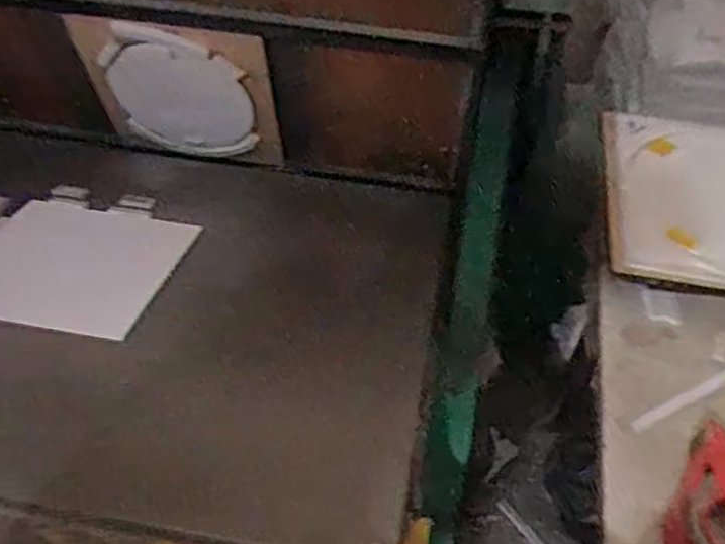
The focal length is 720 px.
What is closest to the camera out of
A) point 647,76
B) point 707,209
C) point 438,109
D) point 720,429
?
point 720,429

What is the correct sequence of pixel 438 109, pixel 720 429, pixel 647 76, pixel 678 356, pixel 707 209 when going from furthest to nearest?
pixel 647 76 → pixel 438 109 → pixel 707 209 → pixel 678 356 → pixel 720 429

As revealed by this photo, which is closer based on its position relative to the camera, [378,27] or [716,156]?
[378,27]

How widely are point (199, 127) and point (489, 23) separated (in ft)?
1.72

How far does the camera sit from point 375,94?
1.18m

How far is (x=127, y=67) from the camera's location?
1.14 m

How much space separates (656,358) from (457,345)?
26.5cm

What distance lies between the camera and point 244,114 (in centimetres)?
119.6

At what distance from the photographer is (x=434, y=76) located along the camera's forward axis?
3.639 ft

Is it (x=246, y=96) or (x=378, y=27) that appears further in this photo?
(x=246, y=96)

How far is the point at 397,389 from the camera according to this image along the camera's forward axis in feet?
3.13

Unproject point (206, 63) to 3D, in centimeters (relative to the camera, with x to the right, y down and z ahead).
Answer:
(-23.9, -32.0, 110.4)

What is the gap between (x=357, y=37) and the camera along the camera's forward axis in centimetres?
102.9

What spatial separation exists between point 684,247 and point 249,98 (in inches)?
27.58

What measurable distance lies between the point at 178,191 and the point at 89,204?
0.442ft

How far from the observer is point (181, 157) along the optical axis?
4.041 feet

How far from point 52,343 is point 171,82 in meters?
0.52

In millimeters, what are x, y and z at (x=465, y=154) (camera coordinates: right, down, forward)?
(190, -218, 1336)

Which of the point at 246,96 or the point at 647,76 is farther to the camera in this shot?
the point at 647,76

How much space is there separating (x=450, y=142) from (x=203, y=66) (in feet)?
1.49

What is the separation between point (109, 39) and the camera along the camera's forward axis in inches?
44.22

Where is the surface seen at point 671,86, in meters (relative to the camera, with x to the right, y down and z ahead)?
(0.727, -0.436, 1.705)

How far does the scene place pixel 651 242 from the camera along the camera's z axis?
1.03 meters
